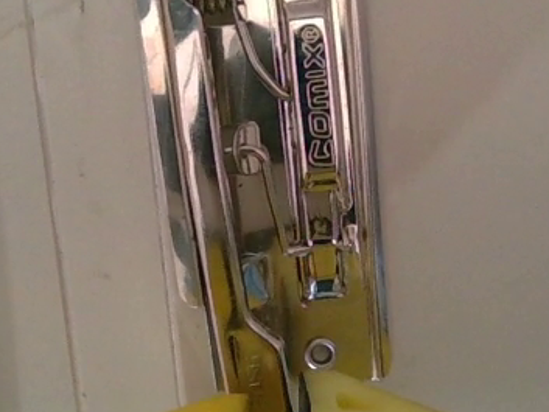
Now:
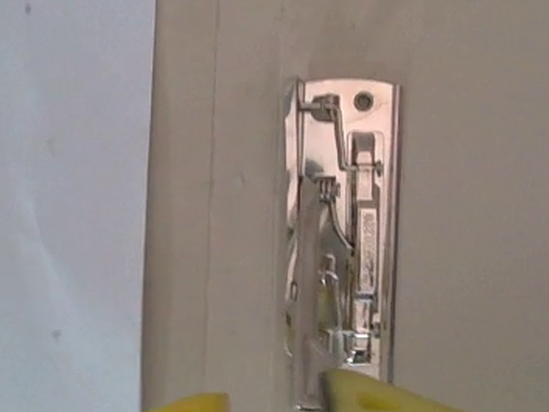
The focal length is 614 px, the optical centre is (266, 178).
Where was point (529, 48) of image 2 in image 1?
out of view
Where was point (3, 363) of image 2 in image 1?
out of view
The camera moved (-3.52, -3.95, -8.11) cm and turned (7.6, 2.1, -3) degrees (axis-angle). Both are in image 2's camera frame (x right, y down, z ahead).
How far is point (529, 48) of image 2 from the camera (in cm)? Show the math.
Match in image 1: out of view, so can't triangulate
Depth by eye ≈ 18.8 cm
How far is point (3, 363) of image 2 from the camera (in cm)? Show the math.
Match in image 1: out of view, so can't triangulate
Depth by eye ≈ 18.5 cm
